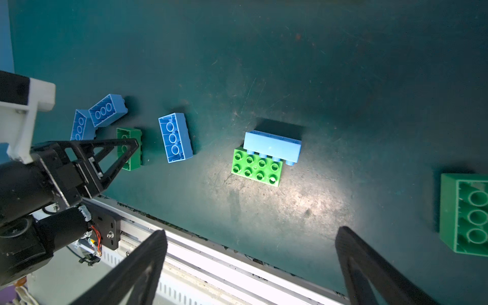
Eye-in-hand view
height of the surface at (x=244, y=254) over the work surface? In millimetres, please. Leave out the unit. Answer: 0
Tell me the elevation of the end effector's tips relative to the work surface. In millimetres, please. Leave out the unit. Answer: 138
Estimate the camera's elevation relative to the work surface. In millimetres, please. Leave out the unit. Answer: 221
